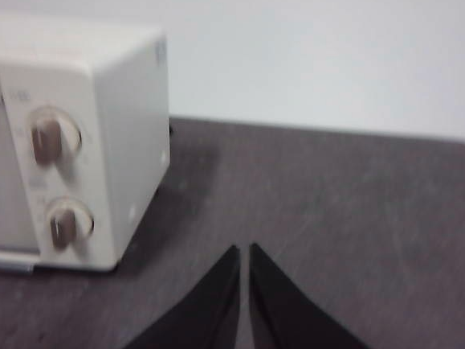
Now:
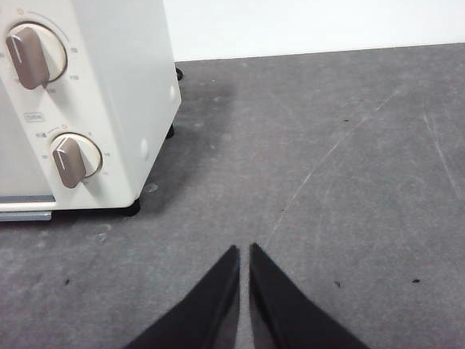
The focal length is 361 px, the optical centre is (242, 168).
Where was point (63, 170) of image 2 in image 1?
[57, 235]
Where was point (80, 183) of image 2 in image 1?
[68, 245]
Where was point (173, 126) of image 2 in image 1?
[159, 187]
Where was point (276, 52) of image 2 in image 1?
[262, 120]
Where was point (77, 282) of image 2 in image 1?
[50, 339]
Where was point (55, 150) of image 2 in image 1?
[54, 217]
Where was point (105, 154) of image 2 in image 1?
[97, 222]
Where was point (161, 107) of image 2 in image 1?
[152, 173]
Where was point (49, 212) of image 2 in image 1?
[31, 266]
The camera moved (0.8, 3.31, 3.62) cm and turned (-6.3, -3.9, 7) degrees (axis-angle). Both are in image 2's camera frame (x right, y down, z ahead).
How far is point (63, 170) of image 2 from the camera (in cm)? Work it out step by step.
In image 1: (57, 235)
Lens distortion: small
Corrected for the turn = (57, 235) rotated by (6.3, 3.9, -7) degrees = (96, 213)
Parallax in y = 213 − 170 = 43 px
Pixels from centre = 213 − 168 = 45 px
Depth = (focal length × move down − pixels from centre × move ahead) ÷ parallax = (361 × 3.31 − 45 × 3.62) ÷ 43 = (1194.91 − 162.9) ÷ 43 = 1032.01 ÷ 43 = 24.0 cm
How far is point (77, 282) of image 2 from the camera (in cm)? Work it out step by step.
In image 1: (50, 339)
Lens distortion: small
Corrected for the turn = (50, 339) rotated by (6.3, 3.9, -7) degrees = (106, 307)
Parallax in x = 106 − 77 = 29 px
Pixels from centre = 106 − 242 = -136 px
Depth = (focal length × move right − pixels from centre × move ahead) ÷ parallax = (361 × 0.8 − (-136) × 3.62) ÷ 29 = (288.8 − (-492.32)) ÷ 29 = 781.12 ÷ 29 = 26.9 cm
